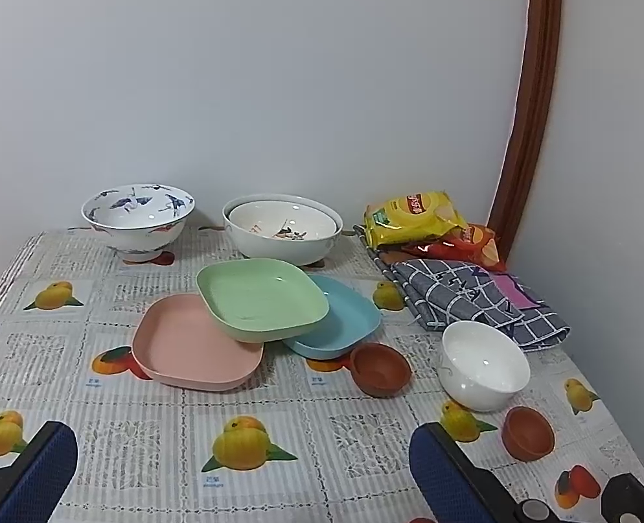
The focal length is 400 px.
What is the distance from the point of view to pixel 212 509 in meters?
0.269

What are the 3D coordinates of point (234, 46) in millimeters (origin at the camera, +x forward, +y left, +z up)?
(586, 127, 362)

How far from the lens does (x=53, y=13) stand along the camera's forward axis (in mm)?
452

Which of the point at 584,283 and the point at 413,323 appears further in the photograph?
the point at 584,283

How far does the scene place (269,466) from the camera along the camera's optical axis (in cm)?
31.9

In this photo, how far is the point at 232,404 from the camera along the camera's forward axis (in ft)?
1.224

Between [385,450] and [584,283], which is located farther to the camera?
[584,283]

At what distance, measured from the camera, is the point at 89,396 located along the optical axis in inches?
13.18

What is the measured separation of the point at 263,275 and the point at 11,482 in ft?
1.488

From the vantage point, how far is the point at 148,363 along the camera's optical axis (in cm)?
38.7

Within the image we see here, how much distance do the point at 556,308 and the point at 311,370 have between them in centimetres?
59.4

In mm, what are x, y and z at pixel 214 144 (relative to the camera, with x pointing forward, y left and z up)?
(654, 179, 207)

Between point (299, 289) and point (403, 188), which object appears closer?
point (299, 289)

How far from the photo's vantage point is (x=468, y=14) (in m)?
0.654

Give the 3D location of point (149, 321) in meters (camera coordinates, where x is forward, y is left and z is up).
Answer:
(0.428, 0.198, -0.068)

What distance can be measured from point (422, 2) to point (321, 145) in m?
0.358

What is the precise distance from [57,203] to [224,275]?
0.391m

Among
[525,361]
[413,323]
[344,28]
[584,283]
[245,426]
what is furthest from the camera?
[584,283]

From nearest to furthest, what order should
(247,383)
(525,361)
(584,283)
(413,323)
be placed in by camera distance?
1. (247,383)
2. (525,361)
3. (413,323)
4. (584,283)

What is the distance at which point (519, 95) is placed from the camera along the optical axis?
762mm

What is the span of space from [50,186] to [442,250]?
0.718m

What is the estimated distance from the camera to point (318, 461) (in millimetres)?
335

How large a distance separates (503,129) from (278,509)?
2.777 feet
